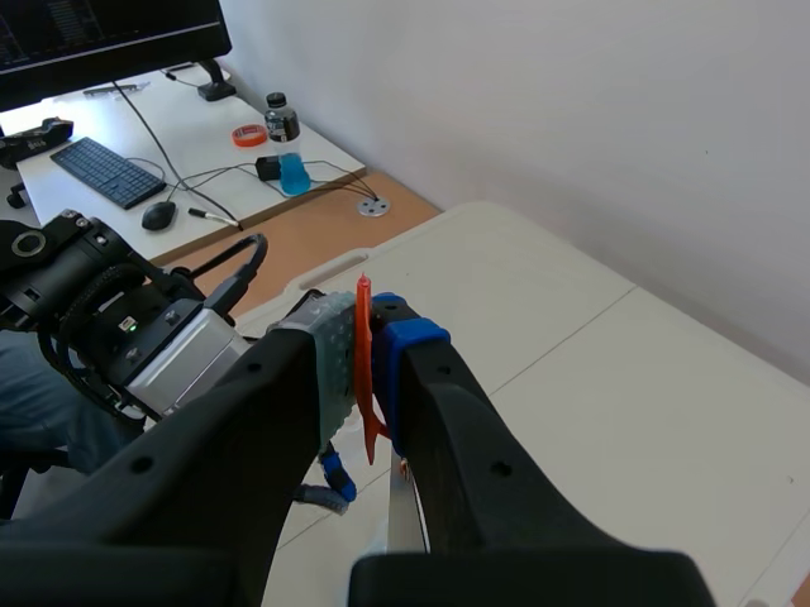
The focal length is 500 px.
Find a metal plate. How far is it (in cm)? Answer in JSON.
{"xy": [370, 208], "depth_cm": 112.5}
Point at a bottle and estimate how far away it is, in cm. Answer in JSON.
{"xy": [282, 119], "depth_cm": 103.5}
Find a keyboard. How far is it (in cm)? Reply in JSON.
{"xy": [122, 182], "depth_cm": 120.5}
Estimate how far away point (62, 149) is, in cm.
135.0
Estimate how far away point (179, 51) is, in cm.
129.3
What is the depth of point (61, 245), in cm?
24.5
